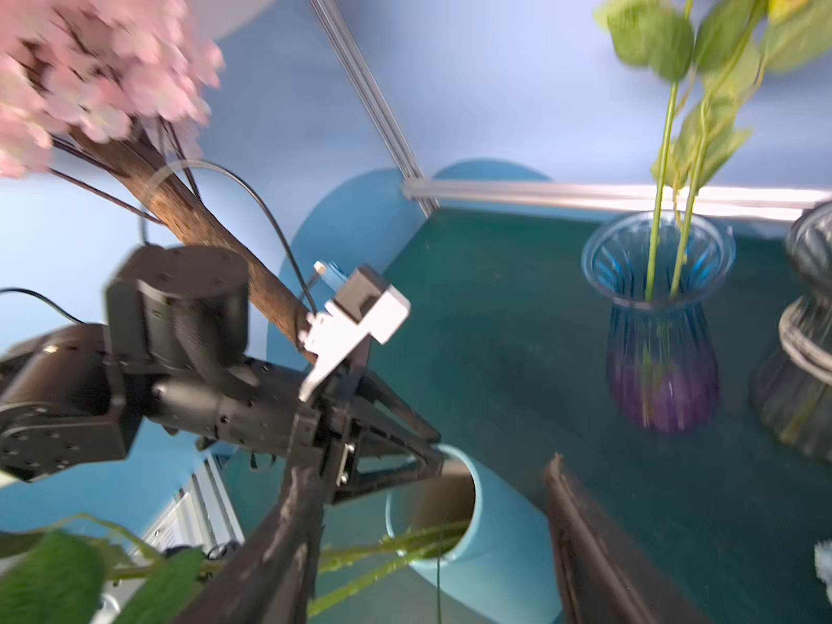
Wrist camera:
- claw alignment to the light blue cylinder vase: Right: 5.0 cm, down: 18.9 cm.
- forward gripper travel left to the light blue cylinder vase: 8.0 cm.
